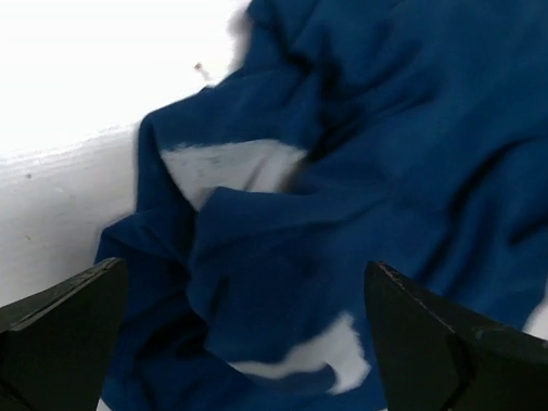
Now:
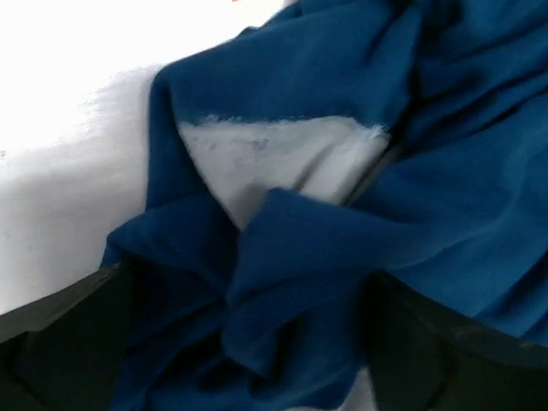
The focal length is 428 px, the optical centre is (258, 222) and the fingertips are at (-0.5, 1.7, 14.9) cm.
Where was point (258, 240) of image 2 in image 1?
[209, 216]
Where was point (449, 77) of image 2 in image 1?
[342, 111]
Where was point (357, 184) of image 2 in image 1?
[287, 186]
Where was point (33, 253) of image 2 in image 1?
[47, 250]
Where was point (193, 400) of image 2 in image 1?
[172, 367]
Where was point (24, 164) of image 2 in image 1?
[43, 183]
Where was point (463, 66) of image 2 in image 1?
[350, 103]
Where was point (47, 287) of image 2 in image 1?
[52, 280]
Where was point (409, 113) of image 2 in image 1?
[324, 139]
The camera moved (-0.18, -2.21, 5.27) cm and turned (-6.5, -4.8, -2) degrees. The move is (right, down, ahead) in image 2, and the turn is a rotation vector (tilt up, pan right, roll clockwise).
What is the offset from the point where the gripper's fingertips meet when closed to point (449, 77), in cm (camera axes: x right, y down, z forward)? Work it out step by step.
Match in image 1: (342, 111)
Lens distortion: small
Corrected for the turn = (342, 111) rotated by (6.5, 4.8, 2) degrees = (389, 58)
Parallax in x = 389 − 449 = -60 px
Pixels from centre = 389 − 258 = 131 px
Depth = (focal length × move right − pixels from centre × move ahead) / parallax = (428 × (-0.18) − 131 × 5.27) / (-60) = (-77.04 − 690.37) / (-60) = -767.41 / (-60) = 12.8 cm
Right of the camera = (x − centre x) × depth / focal length = (449 − 258) × 12.8 / 428 = 5.7 cm
Down from the camera = (y − centre y) × depth / focal length = (77 − 222) × 12.8 / 428 = -4.3 cm
From the fingertips = (right, down, depth) − fingertips = (5.7, -4.3, 12.8) − (-0.5, 1.7, 14.9) = (6.2, -6.0, -2.1) cm
Would the fingertips close on that exact spot? no
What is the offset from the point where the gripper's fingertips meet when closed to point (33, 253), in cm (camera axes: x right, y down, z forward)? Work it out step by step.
Match in image 1: (47, 250)
Lens distortion: small
Corrected for the turn = (47, 250) rotated by (6.5, 4.8, 2) degrees = (90, 195)
Parallax in y = 195 − 253 = -58 px
Pixels from centre = 195 − 222 = -27 px
Depth = (focal length × move down − pixels from centre × move ahead) / parallax = (428 × (-2.21) − (-27) × 5.27) / (-58) = (-945.88 − (-142.29)) / (-58) = -803.59 / (-58) = 13.9 cm
Right of the camera = (x − centre x) × depth / focal length = (33 − 258) × 13.9 / 428 = -7.3 cm
Down from the camera = (y − centre y) × depth / focal length = (253 − 222) × 13.9 / 428 = 1.0 cm
From the fingertips = (right, down, depth) − fingertips = (-7.3, 1.0, 13.9) − (-0.5, 1.7, 14.9) = (-6.8, -0.7, -1.0) cm
Would the fingertips close on that exact spot? no
